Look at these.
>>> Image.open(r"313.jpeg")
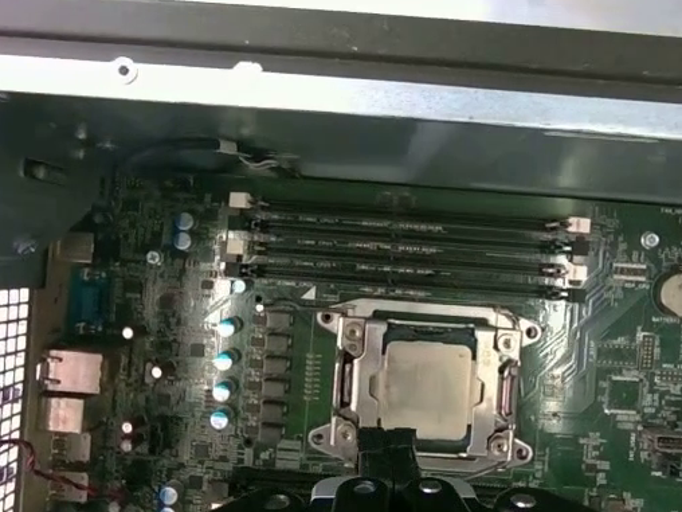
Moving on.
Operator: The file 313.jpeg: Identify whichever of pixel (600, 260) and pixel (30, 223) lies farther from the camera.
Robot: Pixel (600, 260).
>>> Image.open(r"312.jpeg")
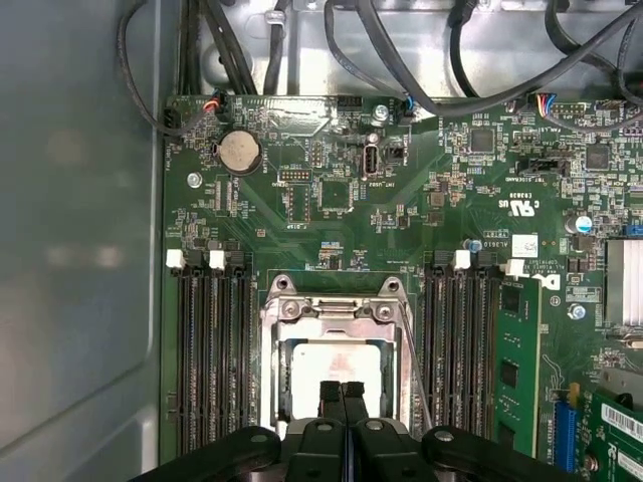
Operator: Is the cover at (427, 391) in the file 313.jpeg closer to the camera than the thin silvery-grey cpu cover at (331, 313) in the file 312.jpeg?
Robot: No.
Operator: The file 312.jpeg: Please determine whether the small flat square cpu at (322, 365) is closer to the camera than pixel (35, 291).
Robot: No.
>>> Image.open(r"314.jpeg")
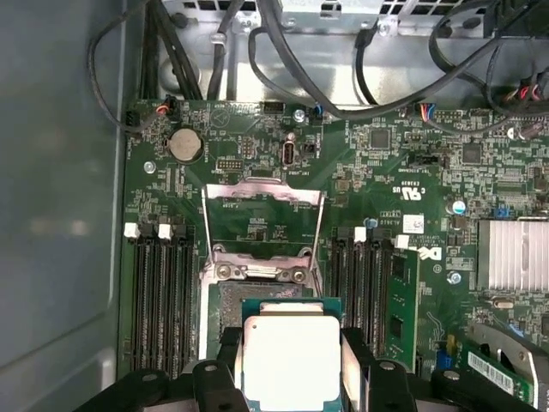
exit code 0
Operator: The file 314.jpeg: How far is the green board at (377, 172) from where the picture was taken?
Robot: Around 21.5 cm.
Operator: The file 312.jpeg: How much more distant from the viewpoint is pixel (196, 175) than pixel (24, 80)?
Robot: Around 8.7 cm.
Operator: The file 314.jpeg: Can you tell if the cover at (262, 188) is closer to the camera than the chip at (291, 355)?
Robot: No.
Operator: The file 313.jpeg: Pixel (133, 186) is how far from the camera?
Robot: Around 24.9 cm.
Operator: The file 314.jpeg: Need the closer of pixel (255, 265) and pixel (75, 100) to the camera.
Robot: Pixel (75, 100).
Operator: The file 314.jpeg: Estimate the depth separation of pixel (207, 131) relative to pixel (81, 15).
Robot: Around 4.7 cm.
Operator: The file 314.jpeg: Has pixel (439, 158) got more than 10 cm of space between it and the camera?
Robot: Yes.
